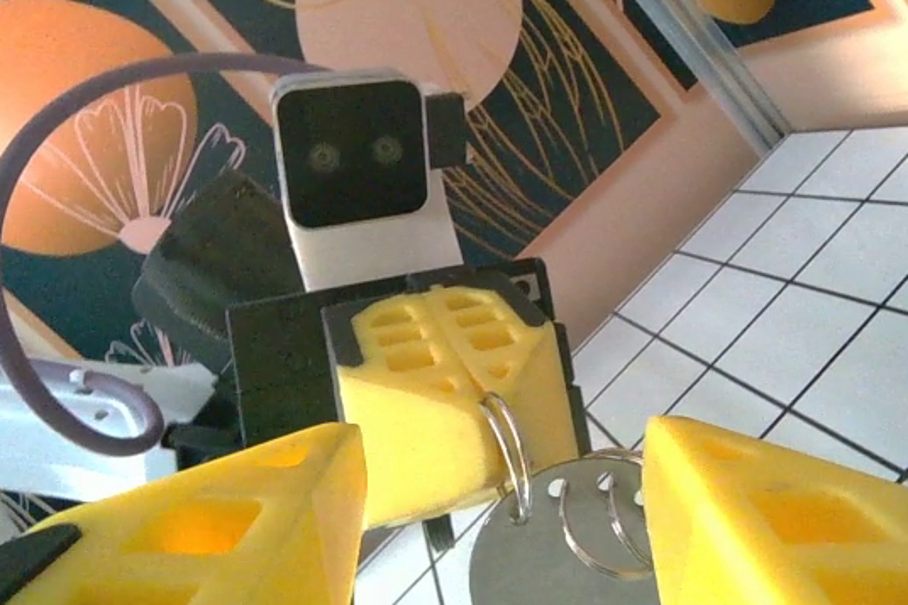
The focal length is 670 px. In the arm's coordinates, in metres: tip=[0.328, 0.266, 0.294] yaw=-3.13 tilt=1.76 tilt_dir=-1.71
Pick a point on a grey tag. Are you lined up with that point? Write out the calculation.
Grey tag: pixel (525, 565)
Going straight down, the gripper lands: below the picture
Offset right in the picture ≈ -0.020 m
Offset up in the picture ≈ 0.020 m
Picture right, in the arm's axes = (cos(yaw), sin(yaw)) = (cos(-3.13), sin(-3.13)) = (-1.000, -0.012)
Picture up, in the arm's axes = (-sin(yaw), cos(yaw)) = (0.012, -1.000)
Move = offset right × picture right + offset up × picture up = -0.020 × (-1.000, -0.012) + 0.020 × (0.012, -1.000) = (0.020, -0.020) m
Goal = tip + move = (0.328, 0.266) + (0.020, -0.020) = (0.348, 0.246) m
Distance to move = √(0.020² + (-0.020)²) = 0.028 m
Lined up (within 0.02 m)? 0.028 ≥ 0.02, so no
